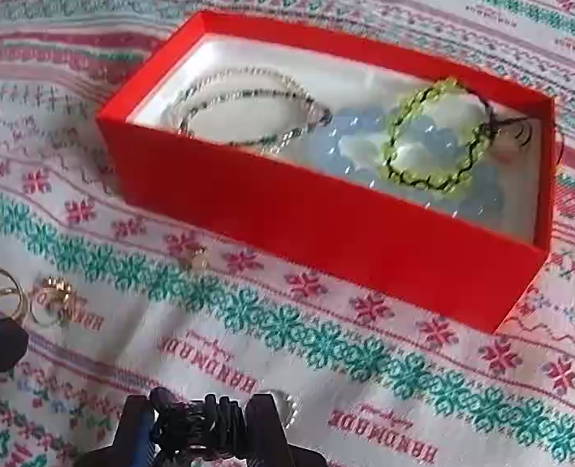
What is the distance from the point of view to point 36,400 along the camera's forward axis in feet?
0.558

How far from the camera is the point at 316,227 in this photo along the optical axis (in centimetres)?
19.0

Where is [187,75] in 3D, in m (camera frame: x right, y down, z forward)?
(-0.047, -0.078, 0.234)

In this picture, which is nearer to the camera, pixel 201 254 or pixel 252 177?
pixel 252 177

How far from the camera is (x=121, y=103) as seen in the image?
0.661ft

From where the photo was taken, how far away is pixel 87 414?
16.7 cm

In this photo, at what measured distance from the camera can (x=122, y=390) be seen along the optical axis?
0.173m

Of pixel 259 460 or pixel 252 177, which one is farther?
pixel 252 177

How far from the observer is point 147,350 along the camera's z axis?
0.185 m

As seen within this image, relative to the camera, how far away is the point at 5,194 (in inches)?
8.55

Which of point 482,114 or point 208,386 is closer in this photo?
point 208,386

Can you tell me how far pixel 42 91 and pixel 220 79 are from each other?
11.7 cm

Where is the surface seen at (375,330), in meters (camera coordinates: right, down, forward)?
(0.035, 0.037, 0.190)

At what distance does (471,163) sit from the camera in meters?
0.191

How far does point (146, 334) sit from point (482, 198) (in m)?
0.142

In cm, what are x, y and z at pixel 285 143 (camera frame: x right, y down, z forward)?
(0.0, -3.7, 20.7)

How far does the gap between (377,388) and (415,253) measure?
0.165 feet

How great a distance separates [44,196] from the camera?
0.734 ft

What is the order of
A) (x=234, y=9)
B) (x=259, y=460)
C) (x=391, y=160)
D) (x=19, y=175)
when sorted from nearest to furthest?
(x=259, y=460), (x=391, y=160), (x=19, y=175), (x=234, y=9)

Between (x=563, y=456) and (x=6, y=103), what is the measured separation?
0.336m

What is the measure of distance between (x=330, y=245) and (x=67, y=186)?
135mm

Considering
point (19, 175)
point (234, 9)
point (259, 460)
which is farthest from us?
point (234, 9)

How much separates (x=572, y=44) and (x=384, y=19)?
0.486 feet
